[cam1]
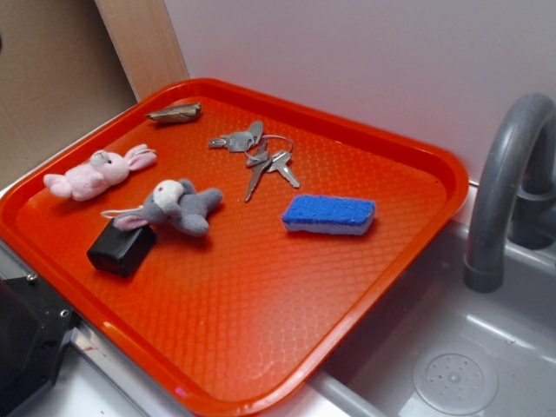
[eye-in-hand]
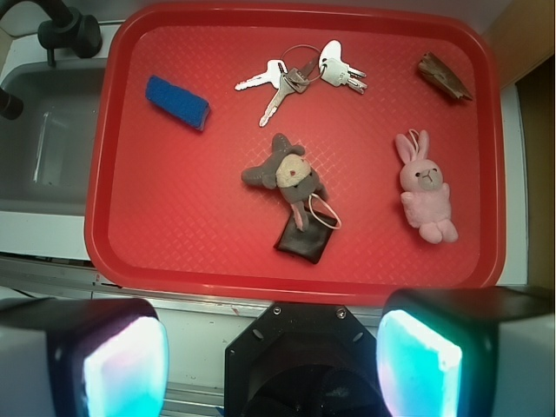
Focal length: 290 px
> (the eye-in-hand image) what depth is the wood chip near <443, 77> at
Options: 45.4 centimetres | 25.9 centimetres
25.9 centimetres
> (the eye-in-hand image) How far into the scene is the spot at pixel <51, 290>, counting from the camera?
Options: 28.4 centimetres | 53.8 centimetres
28.4 centimetres
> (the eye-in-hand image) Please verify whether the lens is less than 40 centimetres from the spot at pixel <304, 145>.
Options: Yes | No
Yes
